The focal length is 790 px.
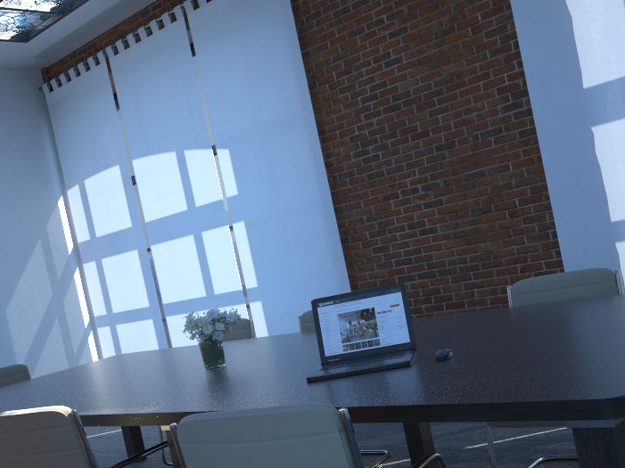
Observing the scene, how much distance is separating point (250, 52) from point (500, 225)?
2.72m

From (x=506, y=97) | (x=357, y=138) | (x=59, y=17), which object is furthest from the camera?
(x=59, y=17)

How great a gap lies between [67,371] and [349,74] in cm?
318

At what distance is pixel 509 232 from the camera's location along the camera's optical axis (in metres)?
5.72

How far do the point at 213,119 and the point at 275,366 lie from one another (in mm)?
4255

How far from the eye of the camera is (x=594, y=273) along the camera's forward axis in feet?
12.6

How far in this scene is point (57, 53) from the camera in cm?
875

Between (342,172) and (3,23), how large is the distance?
3653 millimetres

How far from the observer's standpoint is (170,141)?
7781 mm

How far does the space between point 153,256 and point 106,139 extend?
138 cm

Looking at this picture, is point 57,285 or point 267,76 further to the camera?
point 57,285

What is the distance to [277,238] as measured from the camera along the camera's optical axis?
704cm

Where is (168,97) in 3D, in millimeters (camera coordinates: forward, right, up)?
(7727, -1407, 1324)

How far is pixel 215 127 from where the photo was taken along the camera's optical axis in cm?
736

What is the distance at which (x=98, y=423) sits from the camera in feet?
10.4

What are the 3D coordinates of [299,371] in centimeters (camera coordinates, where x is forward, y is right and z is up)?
(324, -6, -57)

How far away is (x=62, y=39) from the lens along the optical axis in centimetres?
831

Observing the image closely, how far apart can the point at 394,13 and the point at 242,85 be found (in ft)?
5.30

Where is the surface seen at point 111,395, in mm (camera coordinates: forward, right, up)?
(3698, -963, -770)

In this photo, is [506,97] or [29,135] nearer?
[506,97]

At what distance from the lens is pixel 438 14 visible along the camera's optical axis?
5.88 metres

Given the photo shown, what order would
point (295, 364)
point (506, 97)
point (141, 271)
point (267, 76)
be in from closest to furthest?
point (295, 364)
point (506, 97)
point (267, 76)
point (141, 271)

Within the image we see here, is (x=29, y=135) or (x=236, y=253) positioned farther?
(x=29, y=135)
